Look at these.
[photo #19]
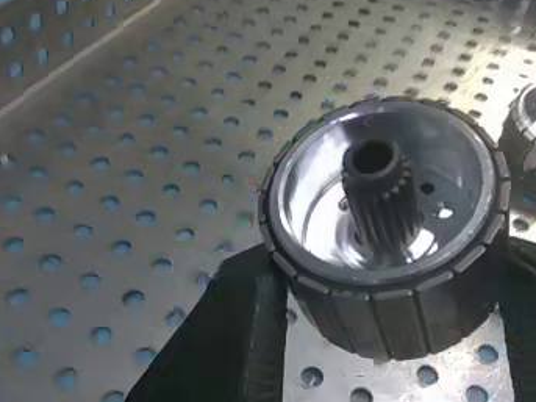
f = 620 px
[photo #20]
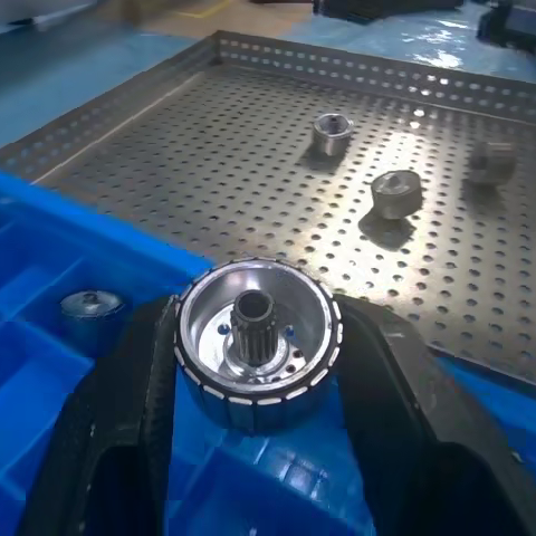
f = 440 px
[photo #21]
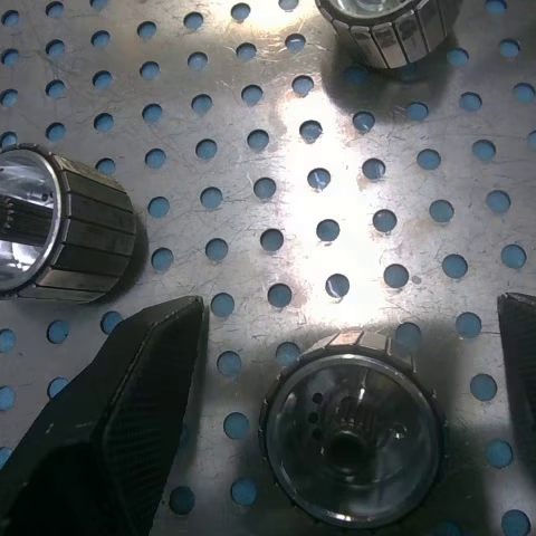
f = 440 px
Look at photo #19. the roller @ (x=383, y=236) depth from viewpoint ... 9.4 centimetres
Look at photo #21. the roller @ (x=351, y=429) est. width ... 3.3 centimetres
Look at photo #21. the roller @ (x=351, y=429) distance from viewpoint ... 8.2 centimetres
